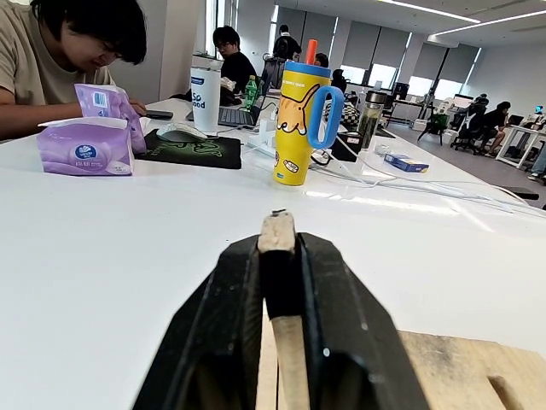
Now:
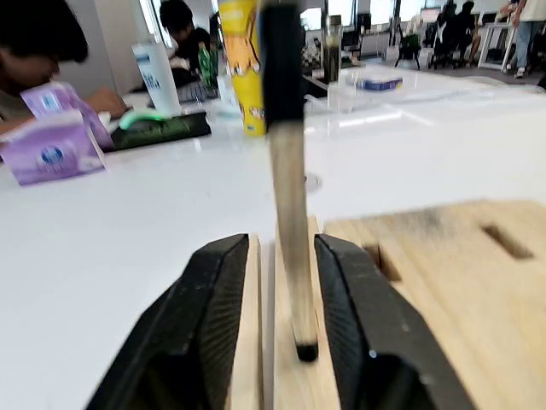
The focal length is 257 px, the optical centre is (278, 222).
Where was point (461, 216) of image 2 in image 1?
[472, 358]
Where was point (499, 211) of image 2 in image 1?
[507, 362]
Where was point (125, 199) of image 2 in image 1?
[145, 220]
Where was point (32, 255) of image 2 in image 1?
[38, 262]
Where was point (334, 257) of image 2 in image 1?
on the gripper
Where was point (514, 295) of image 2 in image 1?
out of view
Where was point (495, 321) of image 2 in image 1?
out of view
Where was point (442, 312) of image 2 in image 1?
out of view
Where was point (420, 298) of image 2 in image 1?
out of view
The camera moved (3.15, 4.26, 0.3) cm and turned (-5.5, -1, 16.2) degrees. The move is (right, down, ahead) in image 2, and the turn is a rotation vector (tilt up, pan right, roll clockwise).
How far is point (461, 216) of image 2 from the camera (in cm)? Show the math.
Match in image 1: (472, 358)
Lens distortion: small
Corrected for the turn = (472, 358) rotated by (5.5, 1, -16.2) degrees = (499, 272)
Parallax in y = 272 - 216 = 56 px
Pixels from centre = 272 - 222 = 50 px
Depth = (focal length · move down - pixels from centre · move ahead) / parallax = (257 · 4.26 - 50 · 0.3) / 56 = (1094.82 - 15) / 56 = 1079.82 / 56 = 19.3 cm
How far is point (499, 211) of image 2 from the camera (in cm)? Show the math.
Match in image 1: (507, 362)
Lens distortion: small
Corrected for the turn = (507, 362) rotated by (5.5, 1, -16.2) degrees = (533, 266)
Parallax in y = 266 - 211 = 55 px
Pixels from centre = 266 - 222 = 44 px
Depth = (focal length · move down - pixels from centre · move ahead) / parallax = (257 · 4.26 - 44 · 0.3) / 55 = (1094.82 - 13.2) / 55 = 1081.62 / 55 = 19.7 cm
